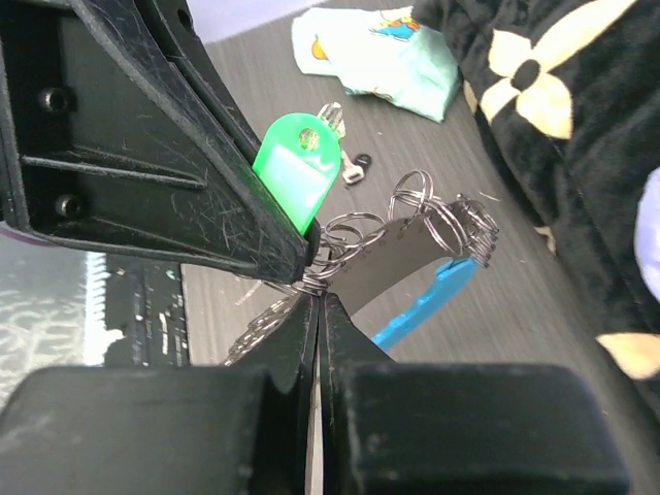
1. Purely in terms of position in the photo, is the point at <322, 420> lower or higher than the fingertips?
lower
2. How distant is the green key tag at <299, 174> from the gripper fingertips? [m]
roughly 0.056 metres
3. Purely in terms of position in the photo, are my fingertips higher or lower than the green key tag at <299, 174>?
lower
